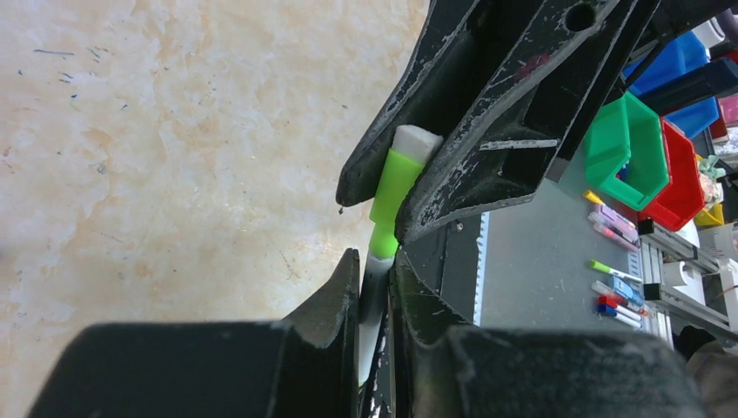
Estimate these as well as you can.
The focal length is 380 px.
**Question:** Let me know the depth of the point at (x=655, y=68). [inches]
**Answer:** The camera is 29.8 inches from the point at (x=655, y=68).

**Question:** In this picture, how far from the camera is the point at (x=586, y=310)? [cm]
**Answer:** It's roughly 56.0 centimetres from the lens.

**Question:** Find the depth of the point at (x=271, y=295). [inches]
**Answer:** It's roughly 13.3 inches from the lens.

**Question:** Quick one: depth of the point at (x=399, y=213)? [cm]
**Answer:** About 9.7 centimetres.

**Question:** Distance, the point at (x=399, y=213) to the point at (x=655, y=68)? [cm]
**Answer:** They're about 91.7 centimetres apart.

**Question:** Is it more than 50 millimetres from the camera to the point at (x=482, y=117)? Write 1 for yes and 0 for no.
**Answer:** 1

